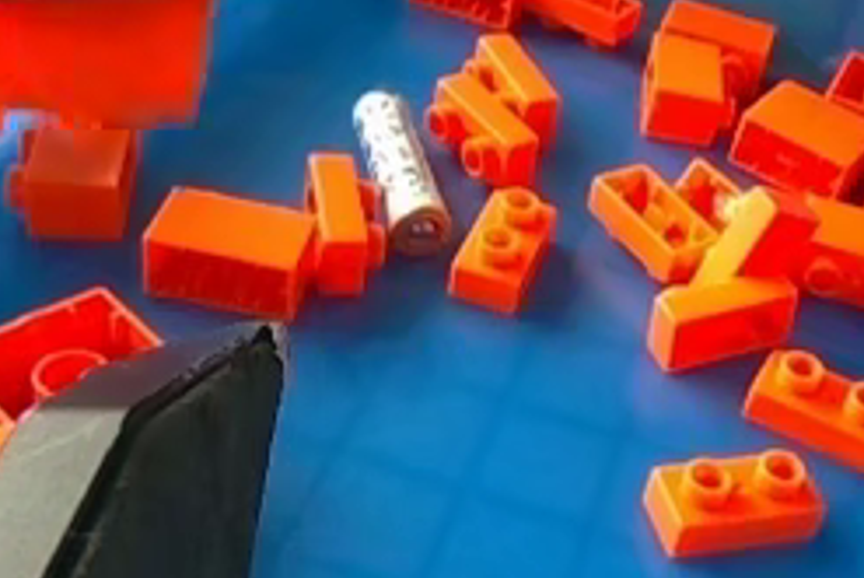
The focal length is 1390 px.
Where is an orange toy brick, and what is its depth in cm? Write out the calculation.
Pixel: (739, 506)
Endpoints: (649, 513), (819, 496)
Size in pixels = √((819 − 649)² + (513 − 496)²) = 171 px
Real size ≈ 3.2 cm
Depth = focal length × real size ÷ size in pixels = 1390 × 3.2 ÷ 171 = 26.0 cm
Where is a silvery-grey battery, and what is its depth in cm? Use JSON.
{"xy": [418, 225], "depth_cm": 29.8}
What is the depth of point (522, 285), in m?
0.292
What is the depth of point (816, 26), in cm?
39.1
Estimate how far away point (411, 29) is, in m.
0.377
